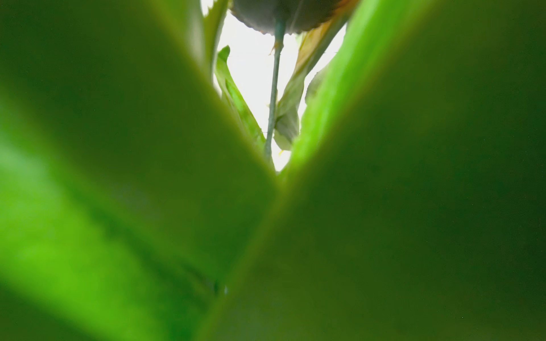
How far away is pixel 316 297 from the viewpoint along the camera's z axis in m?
0.063

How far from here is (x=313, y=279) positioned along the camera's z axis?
0.063 meters

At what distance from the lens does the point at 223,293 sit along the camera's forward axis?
66 mm

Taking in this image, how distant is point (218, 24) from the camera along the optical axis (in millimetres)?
83

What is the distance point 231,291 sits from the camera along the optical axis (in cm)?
6.5

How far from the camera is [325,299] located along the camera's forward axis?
0.209 ft
